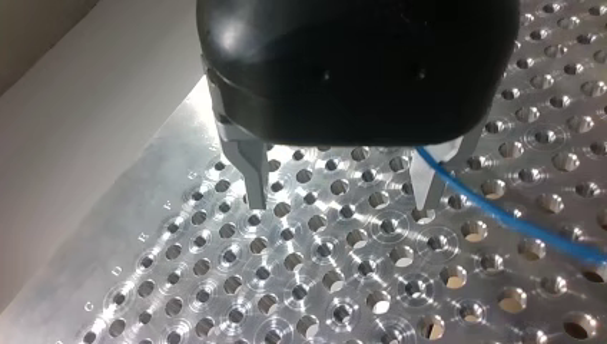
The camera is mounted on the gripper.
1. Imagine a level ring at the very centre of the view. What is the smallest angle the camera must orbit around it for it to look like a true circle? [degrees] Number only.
42
